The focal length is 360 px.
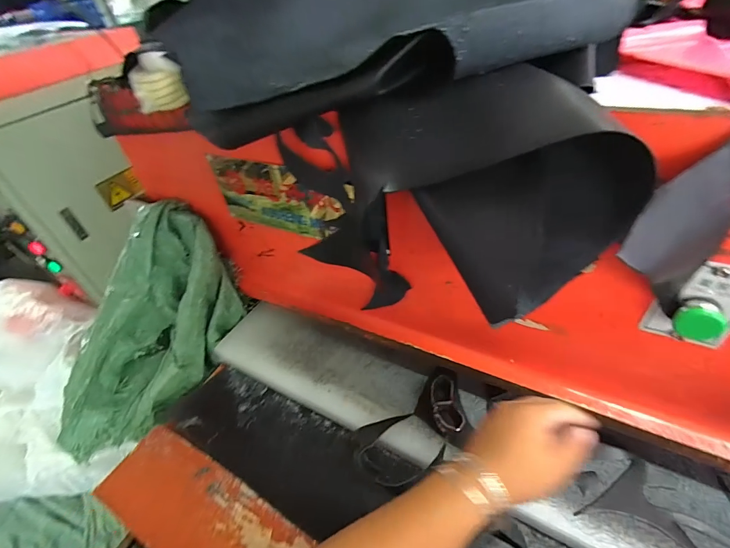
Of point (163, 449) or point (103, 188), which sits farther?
point (103, 188)

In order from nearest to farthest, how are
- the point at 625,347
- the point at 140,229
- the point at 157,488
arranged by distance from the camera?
the point at 625,347 → the point at 157,488 → the point at 140,229

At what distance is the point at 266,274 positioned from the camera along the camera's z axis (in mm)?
618

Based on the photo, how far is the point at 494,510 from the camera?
0.963 feet

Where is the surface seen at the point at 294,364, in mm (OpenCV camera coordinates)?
(-117, 151, 597)

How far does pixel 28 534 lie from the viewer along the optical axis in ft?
2.969

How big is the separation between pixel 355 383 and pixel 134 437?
40.2cm

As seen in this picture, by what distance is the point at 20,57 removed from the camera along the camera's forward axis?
922mm

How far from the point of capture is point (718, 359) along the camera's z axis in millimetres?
427

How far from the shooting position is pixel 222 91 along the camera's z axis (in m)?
0.351

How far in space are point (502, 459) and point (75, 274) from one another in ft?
3.840

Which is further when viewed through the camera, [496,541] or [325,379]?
[325,379]

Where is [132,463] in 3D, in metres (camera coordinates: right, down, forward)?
(-0.333, 0.272, 0.513)

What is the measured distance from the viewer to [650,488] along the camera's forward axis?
0.414 metres

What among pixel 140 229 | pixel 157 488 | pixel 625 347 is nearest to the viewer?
pixel 625 347

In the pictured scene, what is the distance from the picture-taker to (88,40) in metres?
1.053

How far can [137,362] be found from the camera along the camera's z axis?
2.140 feet

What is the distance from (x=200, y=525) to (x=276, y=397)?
0.194 metres

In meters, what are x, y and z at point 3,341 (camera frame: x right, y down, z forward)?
(-0.999, 0.185, 0.989)

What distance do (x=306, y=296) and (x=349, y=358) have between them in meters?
0.126

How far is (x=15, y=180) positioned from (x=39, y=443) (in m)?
0.622

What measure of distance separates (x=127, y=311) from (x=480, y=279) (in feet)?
1.908

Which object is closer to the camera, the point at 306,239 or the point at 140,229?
the point at 306,239
